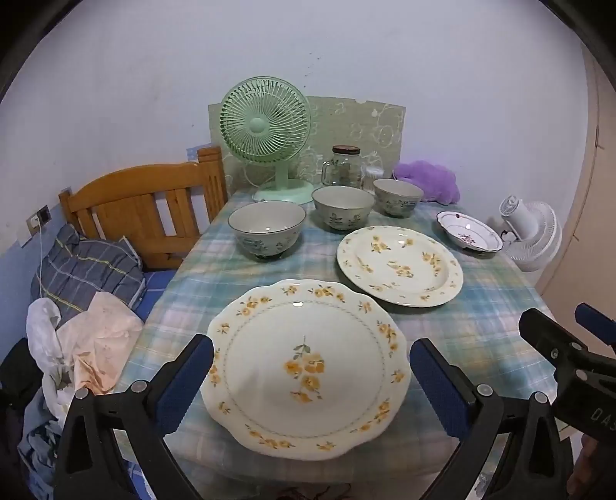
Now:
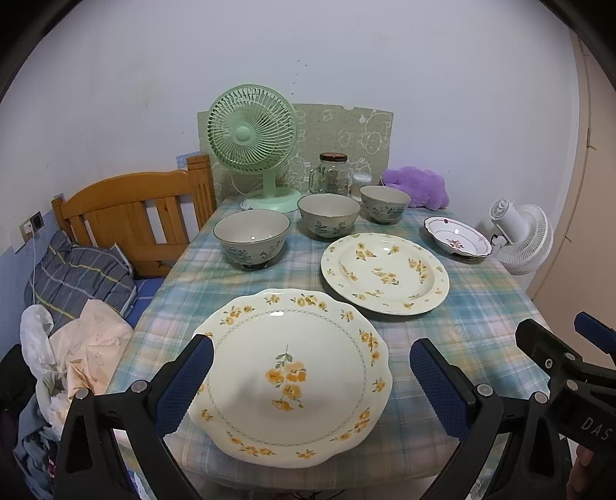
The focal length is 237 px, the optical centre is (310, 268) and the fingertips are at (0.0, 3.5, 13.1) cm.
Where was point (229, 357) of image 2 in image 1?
[246, 349]
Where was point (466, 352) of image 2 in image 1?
[479, 346]
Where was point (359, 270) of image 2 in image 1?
[374, 262]
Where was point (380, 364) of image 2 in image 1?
[398, 355]
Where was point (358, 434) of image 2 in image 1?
[378, 425]
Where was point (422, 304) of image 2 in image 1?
[438, 297]
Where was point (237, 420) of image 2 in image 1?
[255, 413]
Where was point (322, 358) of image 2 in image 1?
[340, 349]
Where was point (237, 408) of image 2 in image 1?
[255, 401]
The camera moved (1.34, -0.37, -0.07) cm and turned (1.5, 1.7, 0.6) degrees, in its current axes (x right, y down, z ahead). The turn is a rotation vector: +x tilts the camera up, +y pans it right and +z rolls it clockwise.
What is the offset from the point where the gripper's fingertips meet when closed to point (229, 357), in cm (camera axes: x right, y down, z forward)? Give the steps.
Match in image 1: (246, 349)
Lens distortion: too large to triangulate
Estimated depth ≈ 24.1 cm
Right of the camera ≈ -9.1 cm
Down from the camera ≈ 10.0 cm
Offset = (right, down, depth) - fingertips = (-9.1, 10.0, 24.1) - (0.0, 3.5, 13.1) = (-9.1, 6.5, 11.0) cm
Would closing now pinch that exact spot? no
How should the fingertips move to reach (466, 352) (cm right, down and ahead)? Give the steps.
Match in image 1: (479, 346)
Lens distortion: too large to triangulate
Estimated depth ≈ 25.3 cm
Right of the camera ≈ 21.0 cm
Down from the camera ≈ 11.4 cm
Offset = (right, down, depth) - fingertips = (21.0, 11.4, 25.3) - (0.0, 3.5, 13.1) = (21.0, 7.9, 12.2) cm
Would closing now pinch that exact spot? no
